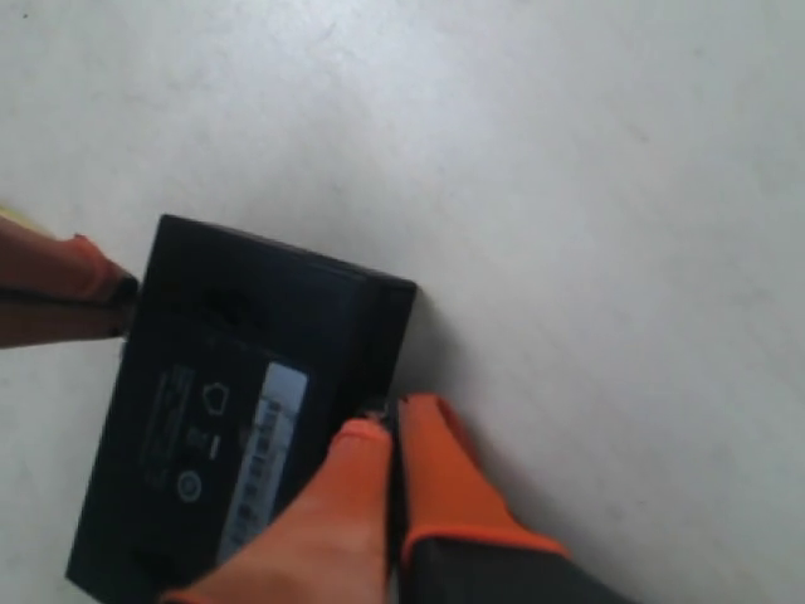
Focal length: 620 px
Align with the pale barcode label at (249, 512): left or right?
left
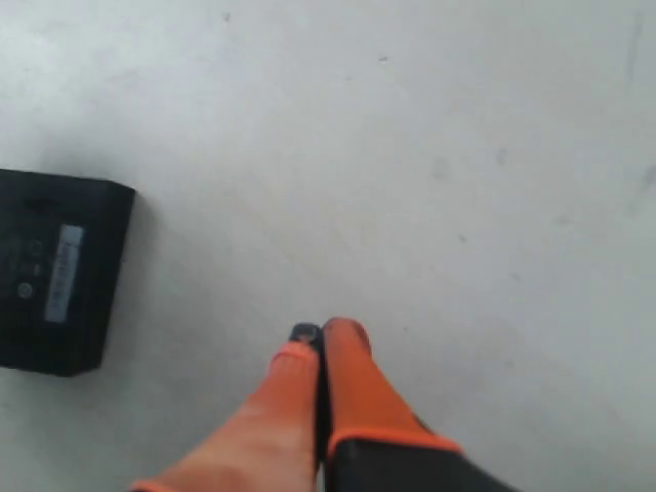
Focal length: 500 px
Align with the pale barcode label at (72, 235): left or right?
left
